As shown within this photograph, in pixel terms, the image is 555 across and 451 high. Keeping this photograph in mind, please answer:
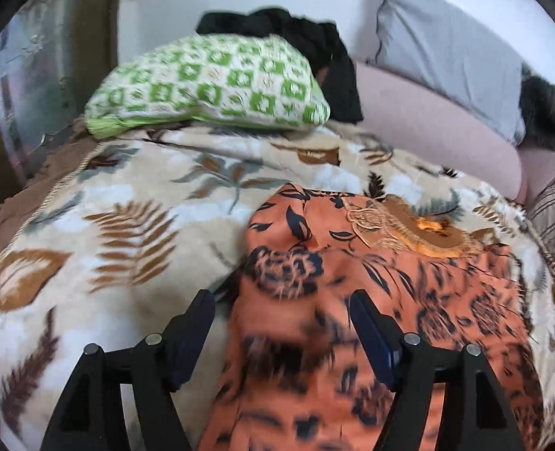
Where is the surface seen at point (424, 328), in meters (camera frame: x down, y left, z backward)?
(0.093, -0.136, -0.166)

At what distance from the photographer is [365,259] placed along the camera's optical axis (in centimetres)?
18.6

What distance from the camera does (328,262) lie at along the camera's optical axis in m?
0.184

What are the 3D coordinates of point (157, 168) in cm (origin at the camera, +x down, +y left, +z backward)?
(-9.3, 19.2, -32.9)

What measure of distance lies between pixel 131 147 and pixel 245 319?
0.403 m

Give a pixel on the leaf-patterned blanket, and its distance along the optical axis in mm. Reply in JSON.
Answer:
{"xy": [112, 215], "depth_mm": 253}

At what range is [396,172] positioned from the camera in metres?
0.421

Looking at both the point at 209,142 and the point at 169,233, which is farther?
the point at 209,142

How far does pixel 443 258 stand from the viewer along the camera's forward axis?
0.256m

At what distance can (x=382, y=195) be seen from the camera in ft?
1.160

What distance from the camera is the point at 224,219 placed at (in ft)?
0.881

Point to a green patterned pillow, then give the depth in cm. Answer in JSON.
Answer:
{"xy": [210, 83], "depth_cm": 33.8}

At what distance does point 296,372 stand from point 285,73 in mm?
434

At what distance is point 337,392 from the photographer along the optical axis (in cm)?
13.6

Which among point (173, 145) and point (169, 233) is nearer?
point (169, 233)

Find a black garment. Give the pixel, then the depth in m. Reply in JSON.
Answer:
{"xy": [319, 45], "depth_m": 0.433}

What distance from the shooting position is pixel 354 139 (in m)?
0.479

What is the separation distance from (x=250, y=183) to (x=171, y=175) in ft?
0.407

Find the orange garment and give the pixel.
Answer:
[376, 294]

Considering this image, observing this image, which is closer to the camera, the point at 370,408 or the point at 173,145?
the point at 370,408

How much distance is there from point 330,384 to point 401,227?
235 millimetres
